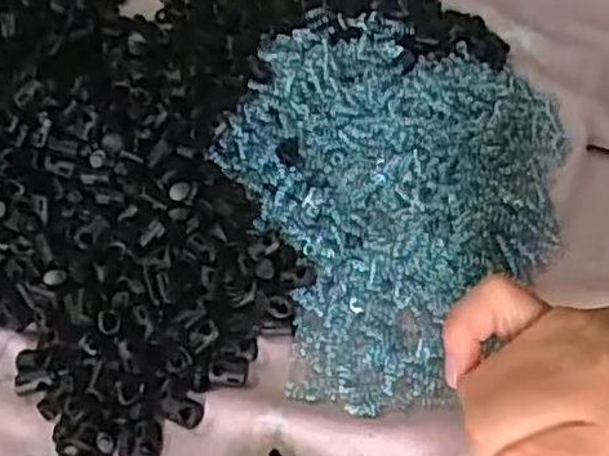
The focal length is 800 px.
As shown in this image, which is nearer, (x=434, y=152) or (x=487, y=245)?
(x=487, y=245)

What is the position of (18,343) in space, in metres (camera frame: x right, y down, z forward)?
(-0.153, 0.062, 0.442)

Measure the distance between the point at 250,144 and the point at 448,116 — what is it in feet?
0.428

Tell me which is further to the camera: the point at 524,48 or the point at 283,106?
the point at 524,48

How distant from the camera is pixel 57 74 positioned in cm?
53.9

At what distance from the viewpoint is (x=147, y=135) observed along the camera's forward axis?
1.478 ft

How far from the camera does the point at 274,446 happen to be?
0.402m

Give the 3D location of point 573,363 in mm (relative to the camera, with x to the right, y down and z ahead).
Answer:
(92, 46, 269)

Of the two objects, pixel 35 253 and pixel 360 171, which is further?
pixel 360 171

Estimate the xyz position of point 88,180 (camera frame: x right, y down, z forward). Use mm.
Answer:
(-120, -27, 451)

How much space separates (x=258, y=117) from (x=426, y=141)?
0.356ft

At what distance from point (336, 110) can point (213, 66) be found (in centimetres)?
8.5

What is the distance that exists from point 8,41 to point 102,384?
28.5 centimetres

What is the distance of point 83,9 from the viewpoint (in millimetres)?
597

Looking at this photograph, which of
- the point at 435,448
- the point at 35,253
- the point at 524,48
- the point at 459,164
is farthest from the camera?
the point at 524,48

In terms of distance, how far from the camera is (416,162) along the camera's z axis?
50.0 cm

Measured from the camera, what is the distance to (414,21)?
578mm

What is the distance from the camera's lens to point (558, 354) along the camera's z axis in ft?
0.904

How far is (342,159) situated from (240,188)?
0.075 m

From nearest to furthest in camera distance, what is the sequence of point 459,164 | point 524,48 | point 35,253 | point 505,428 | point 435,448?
point 505,428 < point 435,448 < point 35,253 < point 459,164 < point 524,48

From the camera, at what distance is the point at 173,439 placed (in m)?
0.409

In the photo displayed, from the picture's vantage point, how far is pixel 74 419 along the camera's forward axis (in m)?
0.404

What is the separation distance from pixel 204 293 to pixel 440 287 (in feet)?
0.430
